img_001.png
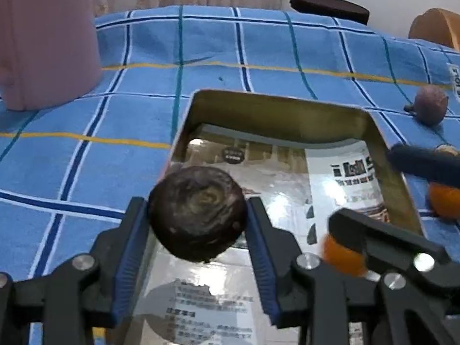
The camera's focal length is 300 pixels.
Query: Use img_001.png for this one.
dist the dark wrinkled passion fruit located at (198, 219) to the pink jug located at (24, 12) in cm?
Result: ~26.4cm
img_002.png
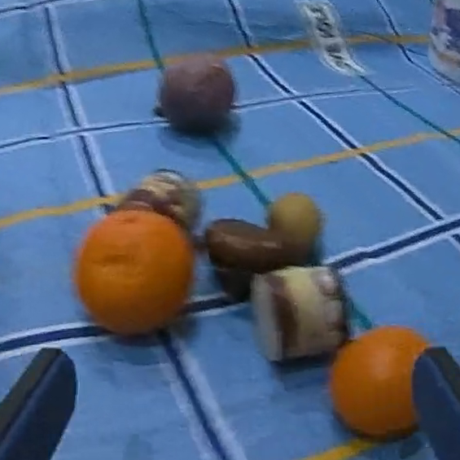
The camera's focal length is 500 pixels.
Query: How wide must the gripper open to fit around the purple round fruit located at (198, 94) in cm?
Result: ~4.9cm
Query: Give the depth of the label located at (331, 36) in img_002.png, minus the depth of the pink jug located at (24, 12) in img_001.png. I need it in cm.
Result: 17.9cm
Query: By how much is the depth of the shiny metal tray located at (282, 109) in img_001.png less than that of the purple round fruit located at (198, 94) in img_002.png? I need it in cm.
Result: 5.1cm
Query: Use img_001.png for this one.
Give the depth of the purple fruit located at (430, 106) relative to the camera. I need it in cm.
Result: ~26.6cm
